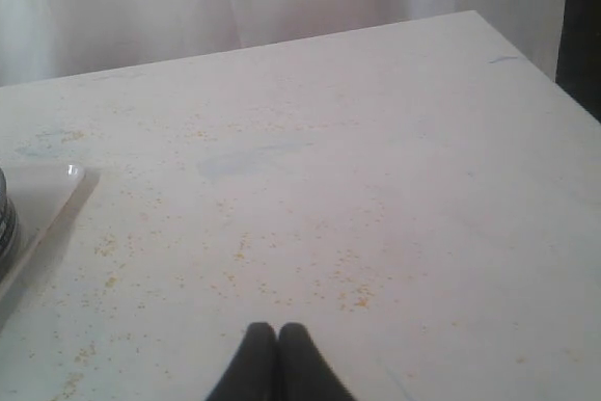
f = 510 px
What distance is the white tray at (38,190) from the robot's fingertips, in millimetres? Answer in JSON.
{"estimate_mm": 413}
